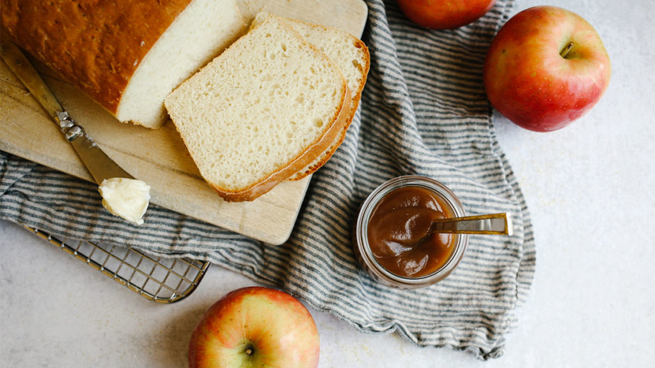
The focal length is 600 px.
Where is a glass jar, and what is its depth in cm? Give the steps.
Location: (366, 222)
Edge pixels: (377, 280), (437, 182)
Span in the image = √((437 − 377)² + (280 − 182)²) = 115 px
Real span ≈ 7.0 cm
Depth = focal length × real span / span in the image = 600 × 7.0 / 115 = 36.5 cm
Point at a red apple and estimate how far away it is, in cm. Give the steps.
Location: (545, 68)
Edge pixels: (496, 108), (594, 30)
Span in the image = √((594 − 496)² + (108 − 30)²) = 125 px
Real span ≈ 7.9 cm
Depth = focal length × real span / span in the image = 600 × 7.9 / 125 = 37.9 cm
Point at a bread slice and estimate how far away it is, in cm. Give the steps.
Location: (261, 110)
Edge pixels: (196, 164), (325, 55)
Span in the image = √((325 − 196)² + (164 − 55)²) = 169 px
Real span ≈ 10.3 cm
Depth = focal length × real span / span in the image = 600 × 10.3 / 169 = 36.6 cm
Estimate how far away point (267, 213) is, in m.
0.37
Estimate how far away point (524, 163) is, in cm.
42.3
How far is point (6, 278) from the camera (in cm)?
40.3
